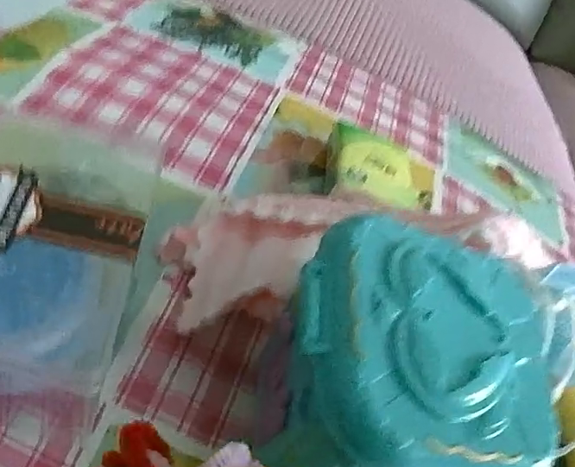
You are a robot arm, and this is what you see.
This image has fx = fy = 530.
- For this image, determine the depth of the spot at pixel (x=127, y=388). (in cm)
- About 18.4 cm.
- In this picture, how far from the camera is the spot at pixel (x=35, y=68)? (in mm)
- About 283 mm.
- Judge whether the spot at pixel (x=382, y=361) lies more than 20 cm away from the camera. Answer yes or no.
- No.
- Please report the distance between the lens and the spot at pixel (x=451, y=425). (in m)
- About 0.120 m.
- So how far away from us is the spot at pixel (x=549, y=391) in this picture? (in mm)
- About 144 mm.
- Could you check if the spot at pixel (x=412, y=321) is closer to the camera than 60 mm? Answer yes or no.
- No.
